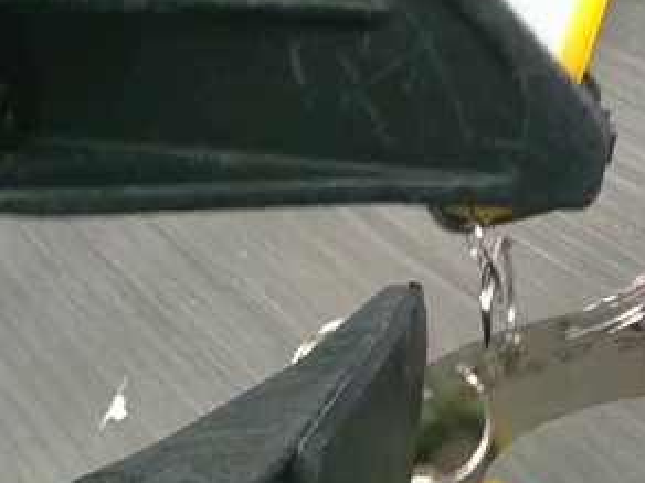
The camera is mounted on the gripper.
distant one of the spot at <522, 133>, the spot at <356, 256>: the spot at <356, 256>
distant one of the spot at <480, 188>, the spot at <215, 276>: the spot at <215, 276>
distant one of the spot at <562, 36>, the spot at <239, 312>: the spot at <239, 312>
